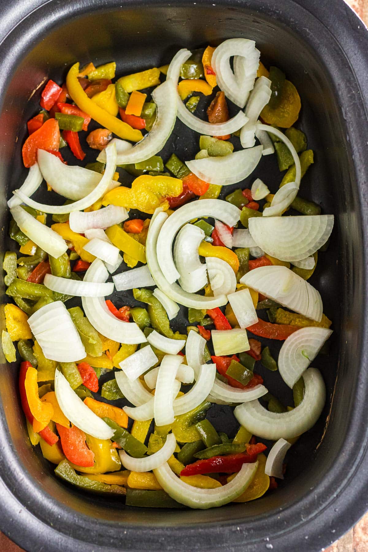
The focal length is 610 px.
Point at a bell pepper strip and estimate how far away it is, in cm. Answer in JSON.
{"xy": [224, 461], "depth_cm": 46.7}
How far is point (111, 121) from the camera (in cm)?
48.4
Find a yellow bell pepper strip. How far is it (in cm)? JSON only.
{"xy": [97, 110], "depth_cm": 48.3}
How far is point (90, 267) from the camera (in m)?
0.479
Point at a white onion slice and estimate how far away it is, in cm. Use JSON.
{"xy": [204, 493], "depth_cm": 45.6}
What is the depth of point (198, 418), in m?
0.478
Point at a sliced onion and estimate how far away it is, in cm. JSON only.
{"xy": [162, 280], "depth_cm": 47.6}
